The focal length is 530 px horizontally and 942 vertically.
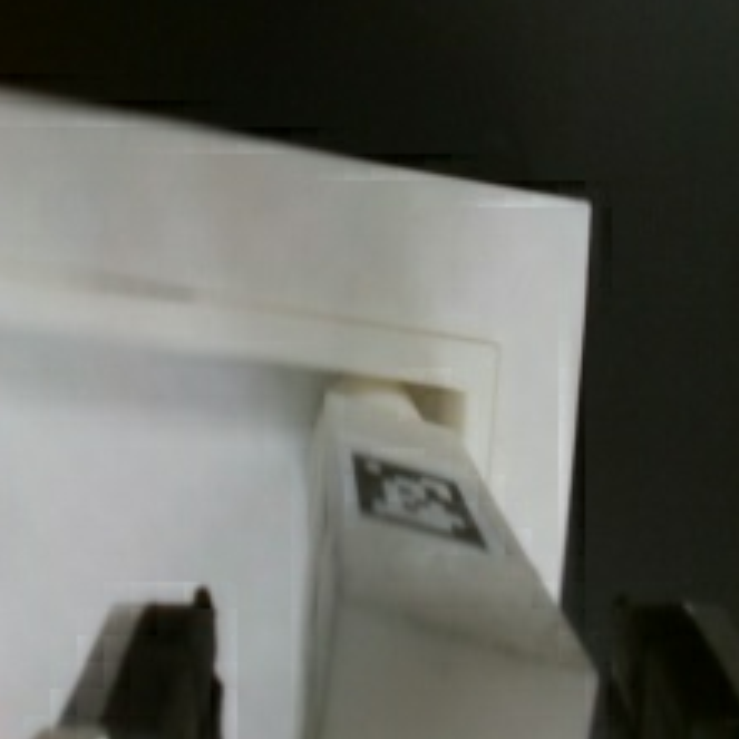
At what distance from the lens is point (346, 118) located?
144 millimetres

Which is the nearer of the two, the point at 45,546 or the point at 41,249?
the point at 41,249

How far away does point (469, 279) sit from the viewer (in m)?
0.122

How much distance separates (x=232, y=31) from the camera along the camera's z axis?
13.9 centimetres

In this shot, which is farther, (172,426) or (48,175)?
(172,426)

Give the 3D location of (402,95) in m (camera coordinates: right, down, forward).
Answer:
(0.009, -0.043, 0.145)

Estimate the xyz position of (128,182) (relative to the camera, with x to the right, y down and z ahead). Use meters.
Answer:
(-0.051, -0.022, 0.114)

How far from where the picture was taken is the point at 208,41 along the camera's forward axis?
139 mm

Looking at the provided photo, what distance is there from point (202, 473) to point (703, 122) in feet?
0.510

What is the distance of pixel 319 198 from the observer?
0.117m

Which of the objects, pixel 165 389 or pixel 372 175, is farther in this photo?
pixel 165 389

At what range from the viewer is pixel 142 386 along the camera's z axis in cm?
14.2

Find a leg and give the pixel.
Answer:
[423, 530]

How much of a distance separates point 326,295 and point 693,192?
0.373 ft

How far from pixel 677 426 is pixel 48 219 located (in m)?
0.172

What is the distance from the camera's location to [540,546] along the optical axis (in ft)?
0.429

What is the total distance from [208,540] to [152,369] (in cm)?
3.0

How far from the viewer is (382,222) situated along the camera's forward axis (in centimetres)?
11.9
